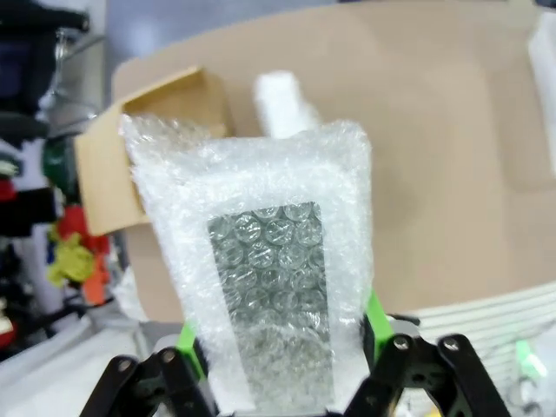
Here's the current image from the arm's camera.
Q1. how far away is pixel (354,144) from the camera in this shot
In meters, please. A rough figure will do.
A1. approx. 0.11 m

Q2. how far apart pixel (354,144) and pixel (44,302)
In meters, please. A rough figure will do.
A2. approx. 2.60 m

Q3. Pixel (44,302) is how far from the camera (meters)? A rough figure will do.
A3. approx. 1.84 m

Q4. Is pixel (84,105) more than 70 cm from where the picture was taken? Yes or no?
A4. yes

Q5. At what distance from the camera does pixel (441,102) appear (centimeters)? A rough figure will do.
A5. approx. 49 cm

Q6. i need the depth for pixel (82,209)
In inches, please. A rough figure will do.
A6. approx. 59 in

